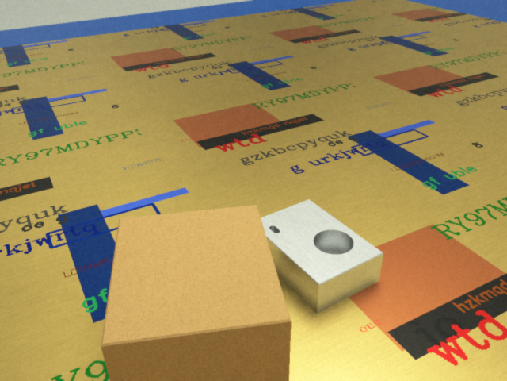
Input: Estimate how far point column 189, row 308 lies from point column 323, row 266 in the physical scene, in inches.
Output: 4
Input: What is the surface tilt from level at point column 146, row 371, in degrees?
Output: 90
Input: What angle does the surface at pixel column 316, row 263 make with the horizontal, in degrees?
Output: 0
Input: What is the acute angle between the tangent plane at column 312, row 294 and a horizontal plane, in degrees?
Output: 90
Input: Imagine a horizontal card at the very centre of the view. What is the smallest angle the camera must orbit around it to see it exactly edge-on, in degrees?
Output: 32
